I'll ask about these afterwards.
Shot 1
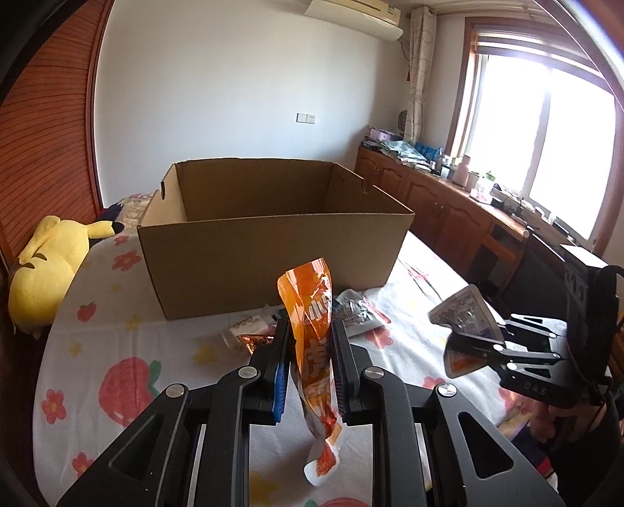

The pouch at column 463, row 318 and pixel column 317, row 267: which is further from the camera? pouch at column 463, row 318
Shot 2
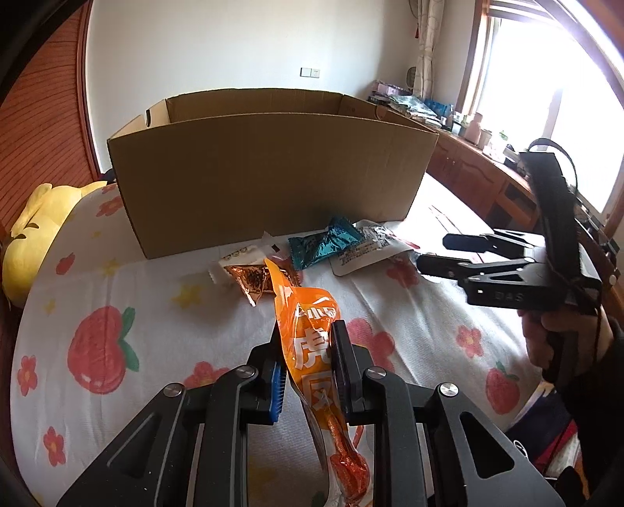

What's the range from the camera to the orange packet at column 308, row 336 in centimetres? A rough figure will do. 10
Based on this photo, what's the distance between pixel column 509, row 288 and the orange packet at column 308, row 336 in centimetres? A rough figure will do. 14
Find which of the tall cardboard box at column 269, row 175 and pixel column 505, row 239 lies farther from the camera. pixel column 505, row 239
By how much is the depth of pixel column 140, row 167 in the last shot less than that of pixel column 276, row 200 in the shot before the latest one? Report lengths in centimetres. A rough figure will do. 28
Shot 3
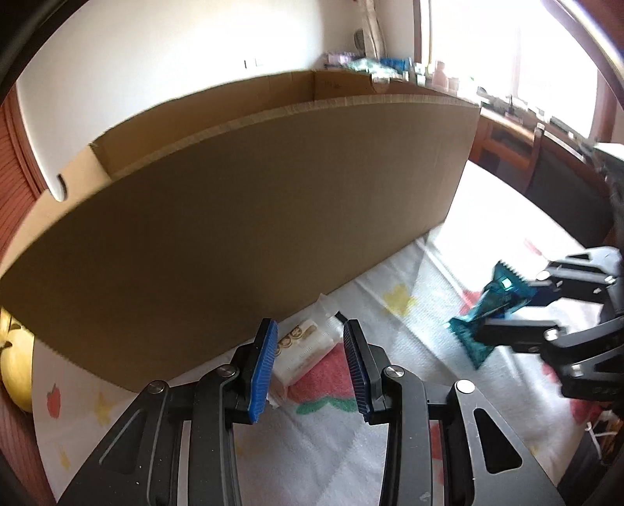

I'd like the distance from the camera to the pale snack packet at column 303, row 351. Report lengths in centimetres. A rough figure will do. 13
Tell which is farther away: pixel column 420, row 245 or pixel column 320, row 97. pixel column 320, row 97
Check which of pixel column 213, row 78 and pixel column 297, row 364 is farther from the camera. pixel column 213, row 78
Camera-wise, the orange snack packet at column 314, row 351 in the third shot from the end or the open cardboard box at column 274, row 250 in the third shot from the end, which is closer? orange snack packet
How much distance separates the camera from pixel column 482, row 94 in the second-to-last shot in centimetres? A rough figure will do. 109
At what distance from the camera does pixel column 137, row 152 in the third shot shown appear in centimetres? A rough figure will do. 17
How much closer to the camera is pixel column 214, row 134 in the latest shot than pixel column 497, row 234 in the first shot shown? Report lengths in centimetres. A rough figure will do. 90
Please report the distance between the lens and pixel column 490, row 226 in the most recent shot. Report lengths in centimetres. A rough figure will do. 21
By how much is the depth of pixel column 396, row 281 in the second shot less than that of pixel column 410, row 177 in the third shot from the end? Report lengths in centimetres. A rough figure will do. 129
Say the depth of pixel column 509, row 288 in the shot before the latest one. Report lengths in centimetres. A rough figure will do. 12
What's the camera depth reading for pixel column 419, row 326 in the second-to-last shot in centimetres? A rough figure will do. 17
